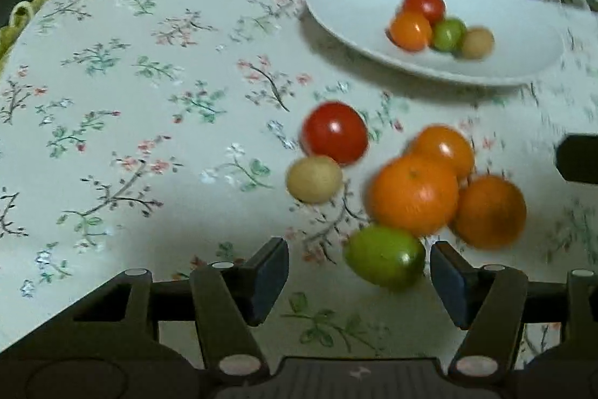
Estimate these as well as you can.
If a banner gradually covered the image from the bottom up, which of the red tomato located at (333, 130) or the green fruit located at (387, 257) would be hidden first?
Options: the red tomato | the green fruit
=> the green fruit
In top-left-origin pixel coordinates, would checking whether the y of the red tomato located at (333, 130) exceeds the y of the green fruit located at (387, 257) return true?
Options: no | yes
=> no
